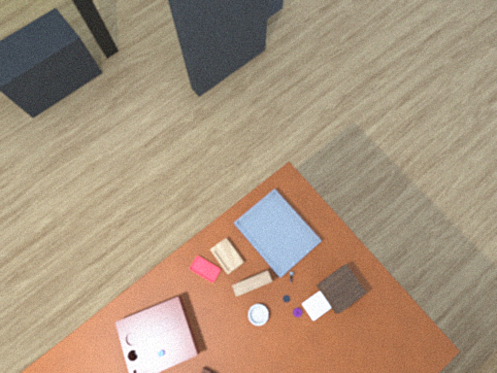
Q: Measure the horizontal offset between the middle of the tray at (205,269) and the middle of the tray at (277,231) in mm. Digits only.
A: 250
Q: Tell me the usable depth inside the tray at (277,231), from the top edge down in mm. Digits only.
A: 19
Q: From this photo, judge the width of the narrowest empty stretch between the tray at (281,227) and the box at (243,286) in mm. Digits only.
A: 18
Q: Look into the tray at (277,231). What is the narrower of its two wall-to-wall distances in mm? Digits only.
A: 160
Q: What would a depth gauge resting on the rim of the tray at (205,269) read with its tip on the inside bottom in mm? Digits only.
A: 8
